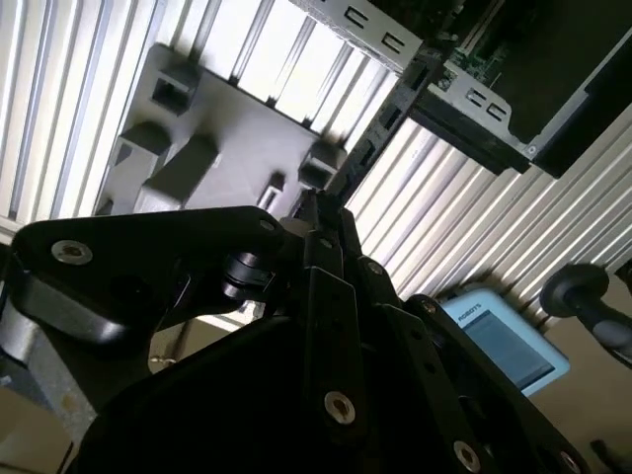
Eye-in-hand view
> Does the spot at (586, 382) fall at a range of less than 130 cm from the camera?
No
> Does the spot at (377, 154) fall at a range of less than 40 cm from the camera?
Yes
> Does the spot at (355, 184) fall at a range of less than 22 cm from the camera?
Yes
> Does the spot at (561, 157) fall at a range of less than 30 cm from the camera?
Yes
